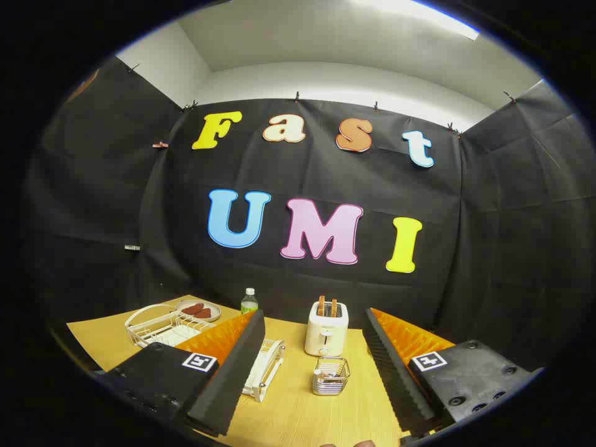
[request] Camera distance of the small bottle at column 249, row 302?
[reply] 0.613 m.
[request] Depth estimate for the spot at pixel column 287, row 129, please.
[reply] 0.988 m.
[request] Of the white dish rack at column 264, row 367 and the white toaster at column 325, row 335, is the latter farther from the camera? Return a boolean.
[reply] True
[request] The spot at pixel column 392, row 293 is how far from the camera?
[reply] 0.835 m.
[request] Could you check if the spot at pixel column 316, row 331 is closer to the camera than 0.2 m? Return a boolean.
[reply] False
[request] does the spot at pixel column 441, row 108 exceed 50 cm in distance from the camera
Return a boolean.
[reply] True
